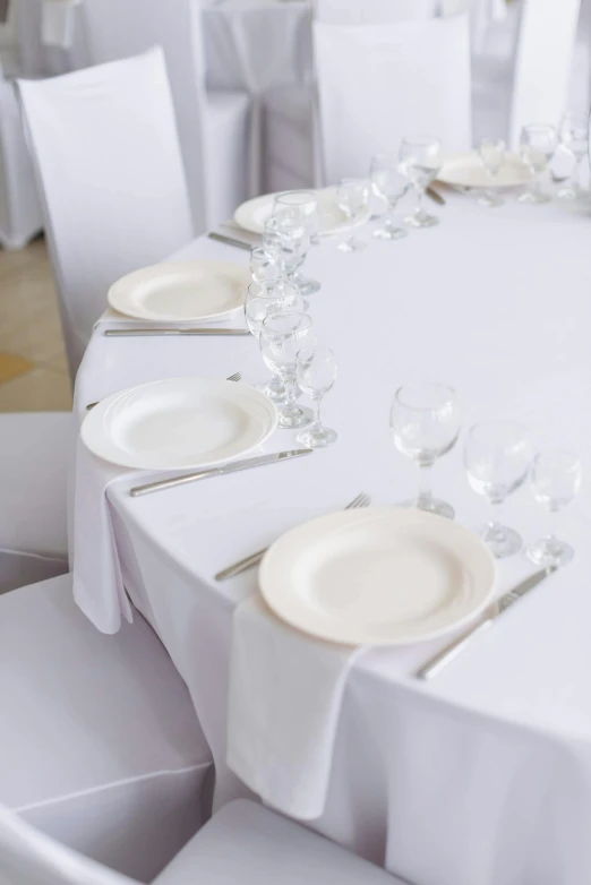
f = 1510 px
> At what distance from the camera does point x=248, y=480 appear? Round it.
approximately 1.8m
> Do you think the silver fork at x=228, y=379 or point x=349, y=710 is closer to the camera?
point x=349, y=710
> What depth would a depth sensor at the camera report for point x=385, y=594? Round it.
approximately 1.6m
